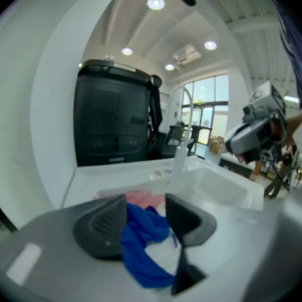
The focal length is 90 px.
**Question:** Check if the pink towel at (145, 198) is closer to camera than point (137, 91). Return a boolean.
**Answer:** true

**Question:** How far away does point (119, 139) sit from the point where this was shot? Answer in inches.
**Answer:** The camera sees point (119, 139) at a depth of 20.5 inches.

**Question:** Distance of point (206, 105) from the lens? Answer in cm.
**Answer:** The z-distance from the camera to point (206, 105) is 443.7 centimeters.

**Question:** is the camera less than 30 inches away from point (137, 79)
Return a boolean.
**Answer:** true

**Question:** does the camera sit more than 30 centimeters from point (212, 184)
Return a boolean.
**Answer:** true

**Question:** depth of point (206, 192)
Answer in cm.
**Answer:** Seen from the camera, point (206, 192) lies at a depth of 43.6 centimeters.

